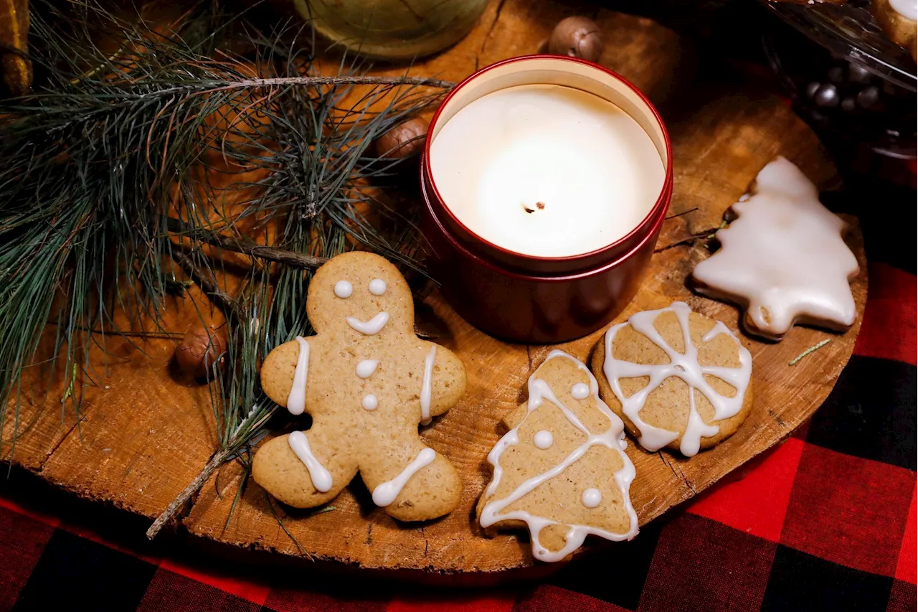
how far between the round iced cookie near x=675, y=379 and the white candle wax near x=546, y=169
Measure in cm. 8 centimetres.
Depth to pixel x=86, y=106, please. Measure in cm. 43 centimetres.
distance from camera to the round iced cookie near x=675, y=379 in cm? 44 centimetres.
